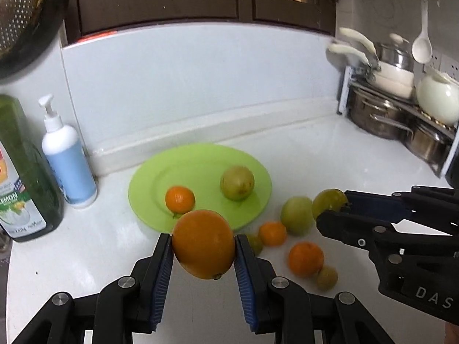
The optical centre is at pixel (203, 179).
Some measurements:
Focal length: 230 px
- Relative to the camera, what is the 3D location of the white pump bottle? Give three values in centimeters along the axes x right, y down, z forward.
= (-19.3, -2.1, 28.9)
- Estimate the offset from the camera to the green apple in centimeters, expressed along x right, y down, z forward.
= (11.9, 4.2, 26.4)
